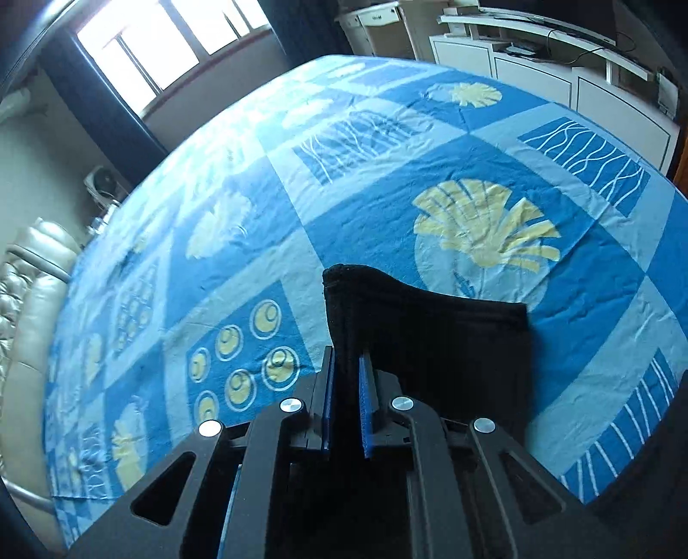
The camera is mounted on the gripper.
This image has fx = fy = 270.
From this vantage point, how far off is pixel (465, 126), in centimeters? Around 27.6 centimeters
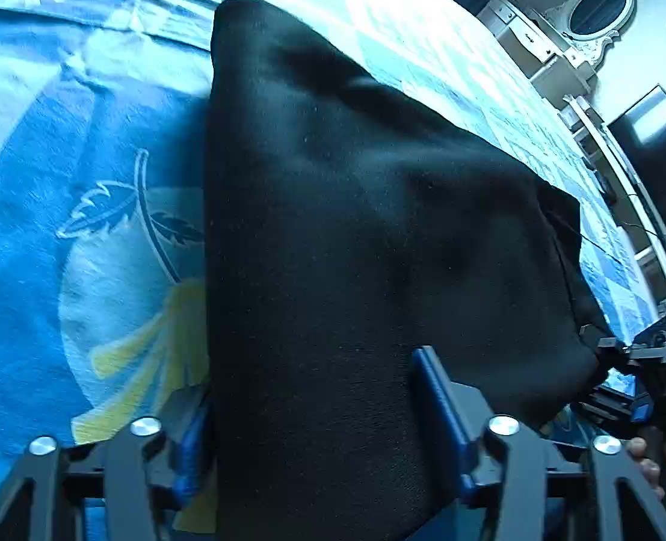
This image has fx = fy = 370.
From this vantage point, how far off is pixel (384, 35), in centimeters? Around 42.1 centimeters
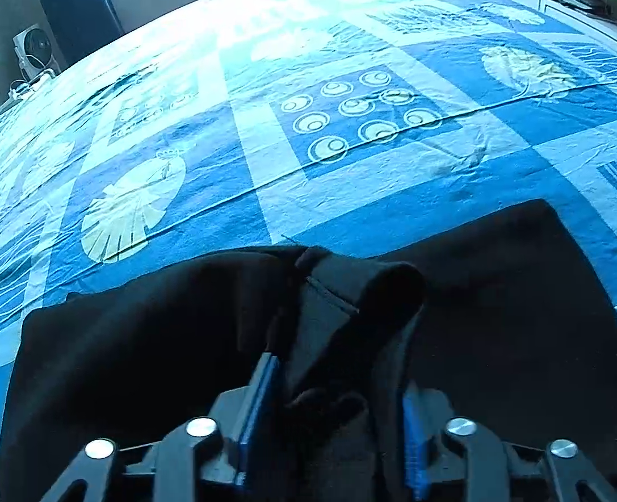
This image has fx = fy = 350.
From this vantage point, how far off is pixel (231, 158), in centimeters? Around 30.3 centimeters
